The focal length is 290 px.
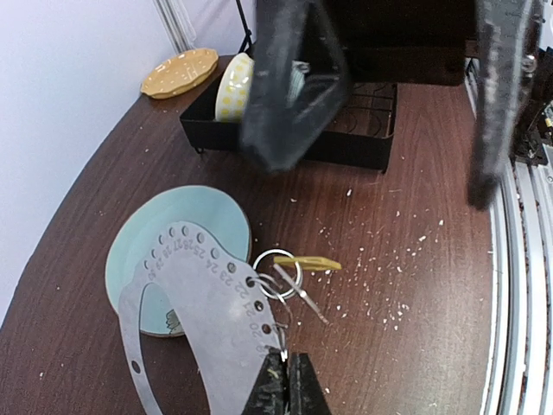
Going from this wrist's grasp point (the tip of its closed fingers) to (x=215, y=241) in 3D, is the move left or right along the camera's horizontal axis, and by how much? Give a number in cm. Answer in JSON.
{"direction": "left", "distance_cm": 2.8}

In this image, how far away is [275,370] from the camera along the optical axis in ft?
0.255

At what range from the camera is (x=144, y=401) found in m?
0.150

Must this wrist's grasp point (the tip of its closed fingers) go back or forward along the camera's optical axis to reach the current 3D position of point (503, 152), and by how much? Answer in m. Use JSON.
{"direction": "back", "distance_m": 0.051}

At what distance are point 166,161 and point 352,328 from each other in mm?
372

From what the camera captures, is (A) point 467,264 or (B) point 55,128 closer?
(A) point 467,264

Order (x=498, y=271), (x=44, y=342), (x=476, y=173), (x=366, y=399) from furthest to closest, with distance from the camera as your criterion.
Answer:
(x=44, y=342) > (x=498, y=271) > (x=366, y=399) > (x=476, y=173)

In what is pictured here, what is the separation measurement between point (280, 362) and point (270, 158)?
0.199ft

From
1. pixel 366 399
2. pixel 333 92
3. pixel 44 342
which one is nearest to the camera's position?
pixel 333 92

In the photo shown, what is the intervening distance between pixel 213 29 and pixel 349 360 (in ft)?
2.472

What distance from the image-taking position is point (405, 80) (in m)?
0.109

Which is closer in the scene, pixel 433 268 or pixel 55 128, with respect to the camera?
pixel 433 268

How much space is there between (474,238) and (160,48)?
2.566ft

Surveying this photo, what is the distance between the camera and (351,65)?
113 mm

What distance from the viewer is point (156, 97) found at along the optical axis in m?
0.552

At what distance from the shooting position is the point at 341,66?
4.10 inches

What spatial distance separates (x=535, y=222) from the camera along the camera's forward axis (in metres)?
0.272

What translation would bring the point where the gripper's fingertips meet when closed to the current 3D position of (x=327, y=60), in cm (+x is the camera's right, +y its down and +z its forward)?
(1.5, -11.2, 0.6)

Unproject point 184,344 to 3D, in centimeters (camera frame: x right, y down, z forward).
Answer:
(-10.8, 13.8, 27.9)

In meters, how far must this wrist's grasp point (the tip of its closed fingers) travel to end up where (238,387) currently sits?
0.031

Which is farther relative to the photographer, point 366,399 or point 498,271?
point 498,271

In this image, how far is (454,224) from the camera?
297mm

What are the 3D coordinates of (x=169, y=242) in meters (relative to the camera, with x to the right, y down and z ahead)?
(-0.052, 0.012, 0.124)

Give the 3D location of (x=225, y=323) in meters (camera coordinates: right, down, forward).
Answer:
(-0.024, 0.043, 0.109)

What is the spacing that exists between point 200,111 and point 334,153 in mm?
213

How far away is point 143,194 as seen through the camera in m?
0.410

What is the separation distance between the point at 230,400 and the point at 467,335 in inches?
9.47
